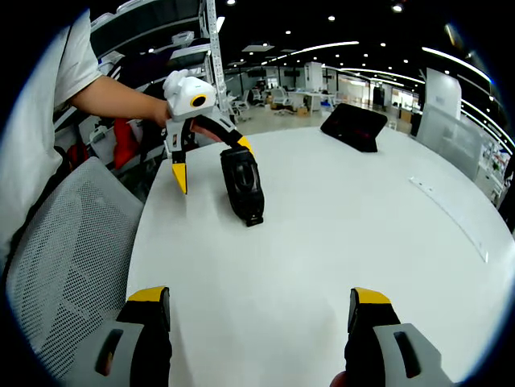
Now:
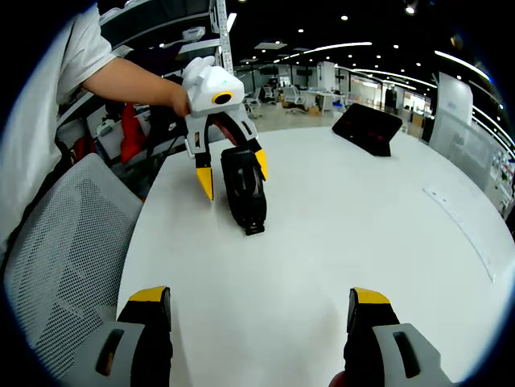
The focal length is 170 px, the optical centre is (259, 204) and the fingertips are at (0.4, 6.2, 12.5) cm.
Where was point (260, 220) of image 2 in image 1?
[259, 212]
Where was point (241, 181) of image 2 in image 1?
[242, 177]
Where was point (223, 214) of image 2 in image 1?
[223, 210]
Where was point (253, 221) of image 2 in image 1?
[253, 213]
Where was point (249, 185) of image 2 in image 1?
[248, 181]
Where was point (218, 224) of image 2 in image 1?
[219, 219]
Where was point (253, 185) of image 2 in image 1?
[251, 181]
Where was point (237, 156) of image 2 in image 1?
[236, 155]
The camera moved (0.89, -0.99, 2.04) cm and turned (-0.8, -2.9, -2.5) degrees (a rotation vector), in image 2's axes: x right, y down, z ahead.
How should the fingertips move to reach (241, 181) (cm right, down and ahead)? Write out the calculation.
Same point in image 1: (242, 177)
Lens distortion: too large to triangulate
Depth ≈ 18.8 cm
Right of the camera = (x - centre x) × depth / focal length = (241 - 259) × 18.8 / 170 = -2.0 cm
Down from the camera = (y - centre y) × depth / focal length = (181 - 204) × 18.8 / 170 = -2.5 cm
Offset = (right, down, depth) - fingertips = (-2.0, -2.5, 18.8) - (0.4, 6.2, 12.5) = (-2.4, -8.7, 6.3) cm
Between the fingers? no
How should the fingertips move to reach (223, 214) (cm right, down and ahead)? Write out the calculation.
Same point in image 1: (223, 210)
Lens distortion: small
With the camera's turn undone = (223, 210) rotated by (0.8, 2.9, 2.5) degrees = (232, 206)
Disparity in x = 232 - 223 = 9 px, too small to triangulate
Depth ≈ 24.3 cm
Right of the camera ≈ -5.3 cm
Down from the camera ≈ 1.5 cm
Offset = (right, down, depth) - fingertips = (-5.3, 1.5, 24.3) - (0.4, 6.2, 12.5) = (-5.7, -4.7, 11.8) cm
Between the fingers? no
